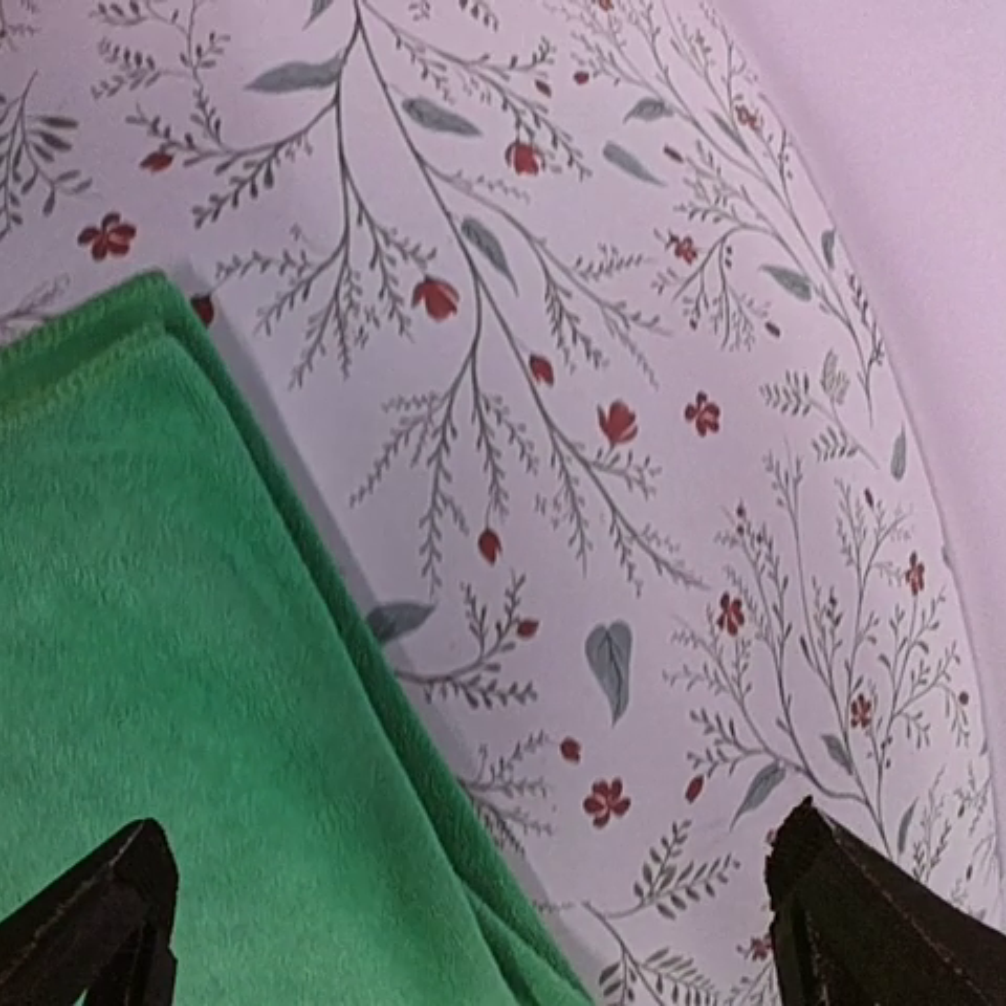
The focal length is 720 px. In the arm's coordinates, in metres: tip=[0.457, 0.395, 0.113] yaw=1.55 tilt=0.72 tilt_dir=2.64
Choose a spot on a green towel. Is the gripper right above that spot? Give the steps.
Green towel: pixel (76, 623)
Where the gripper would land: (344, 763)
Offset right in the image ≈ -0.069 m
Offset up in the image ≈ 0.035 m
Image right, in the arm's axes = (cos(yaw), sin(yaw)) = (cos(1.55), sin(1.55)) = (0.021, 1.000)
Image up, in the arm's axes = (-sin(yaw), cos(yaw)) = (-1.000, 0.021)
Move = offset right * image right + offset up * image up = -0.069 * (0.021, 1.000) + 0.035 * (-1.000, 0.021) = (-0.036, -0.068) m
New position = tip + move = (0.457, 0.395) + (-0.036, -0.068) = (0.421, 0.327) m
Length of the move = sqrt((-0.036)^2 + (-0.068)^2) = 0.077 m
Lined up (within 0.02 m)? 0.077 >= 0.02, so no
